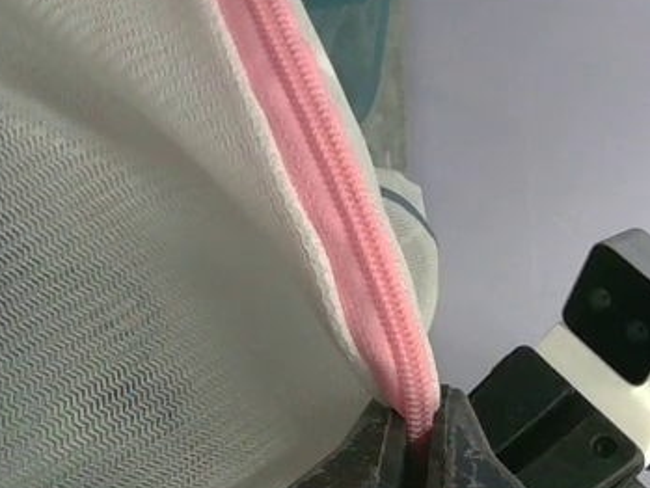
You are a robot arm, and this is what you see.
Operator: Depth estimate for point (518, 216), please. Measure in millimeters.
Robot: 785 millimeters
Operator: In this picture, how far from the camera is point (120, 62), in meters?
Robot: 0.158 meters
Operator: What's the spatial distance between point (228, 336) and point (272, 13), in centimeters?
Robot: 6.6 centimeters
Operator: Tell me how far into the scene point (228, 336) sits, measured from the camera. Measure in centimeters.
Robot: 16.7 centimeters
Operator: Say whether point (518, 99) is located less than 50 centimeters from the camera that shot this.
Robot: No
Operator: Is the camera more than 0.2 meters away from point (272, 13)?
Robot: No
